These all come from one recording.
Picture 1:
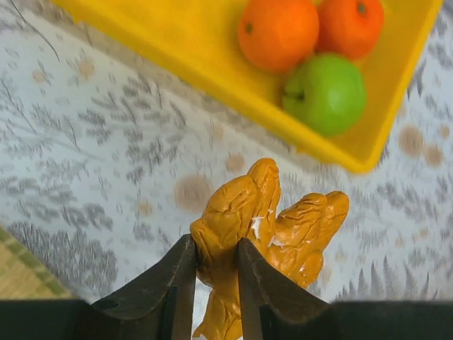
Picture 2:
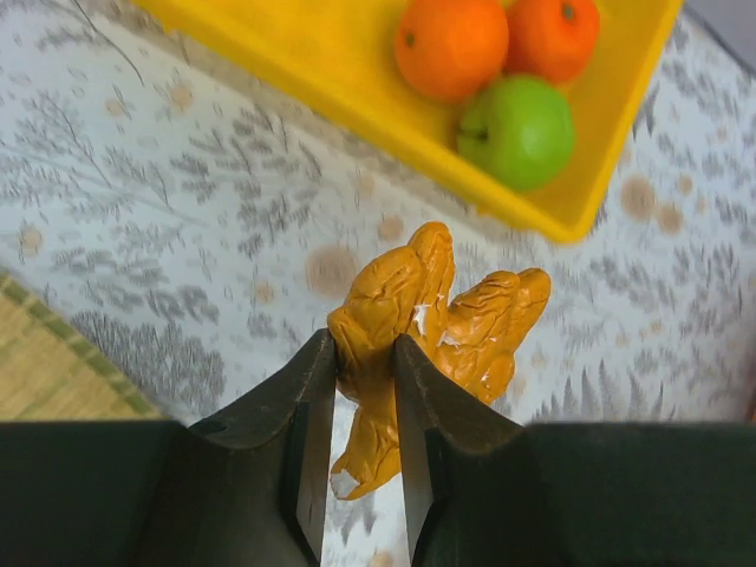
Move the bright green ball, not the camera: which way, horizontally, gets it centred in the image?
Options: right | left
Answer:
left
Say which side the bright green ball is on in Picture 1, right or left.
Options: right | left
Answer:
right
